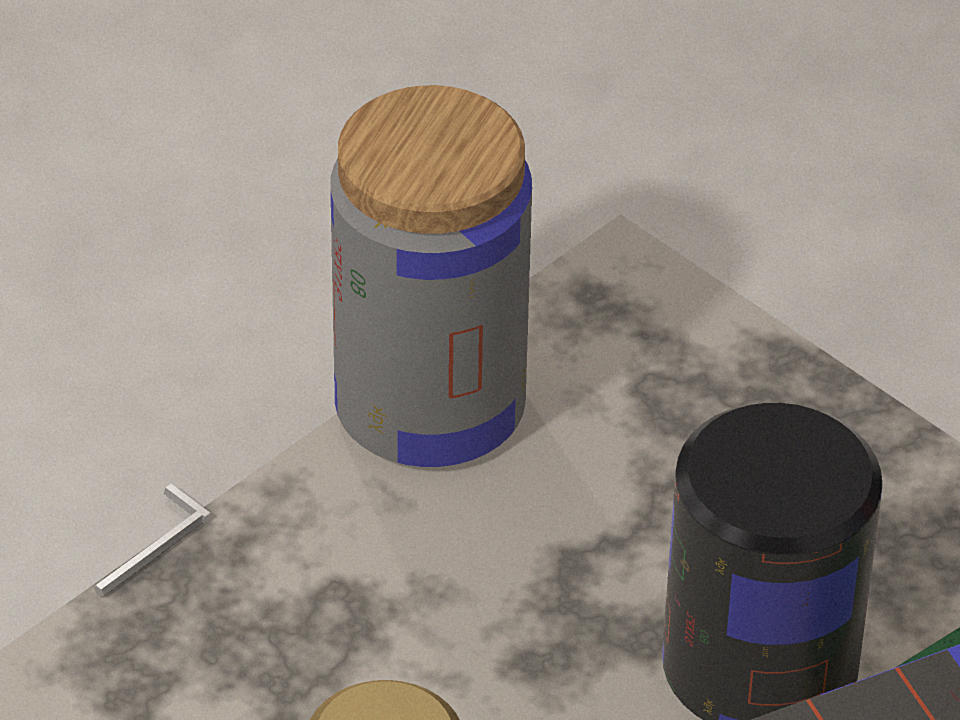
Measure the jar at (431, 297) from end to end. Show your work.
Actual size ≈ 15.4 cm
Opposite edges: (431, 85), (431, 466)
Size in the image = 466 - 85 = 381 px
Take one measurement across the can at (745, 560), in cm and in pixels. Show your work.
Actual size ≈ 7.3 cm
Opposite edges: (669, 555), (871, 570)
Size in the image = √((871 - 669)² + (570 - 555)²) = 203 px
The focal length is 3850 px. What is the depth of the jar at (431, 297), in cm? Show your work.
Distance = focal length × actual size / size in the image = 3850 × 15.4 / 381 = 155.6 cm
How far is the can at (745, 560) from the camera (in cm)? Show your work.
Distance = focal length × actual size / size in the image = 3850 × 7.3 / 203 = 138.4 cm
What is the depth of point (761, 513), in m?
1.36
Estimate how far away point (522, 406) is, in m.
1.53
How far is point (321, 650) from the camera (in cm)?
145.5
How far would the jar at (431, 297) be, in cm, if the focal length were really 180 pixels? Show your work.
Distance = focal length × actual size / size in the image = 180 × 15.4 / 381 = 7.3 cm
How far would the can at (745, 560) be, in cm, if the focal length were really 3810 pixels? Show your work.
Distance = focal length × actual size / size in the image = 3810 × 7.3 / 203 = 137.0 cm
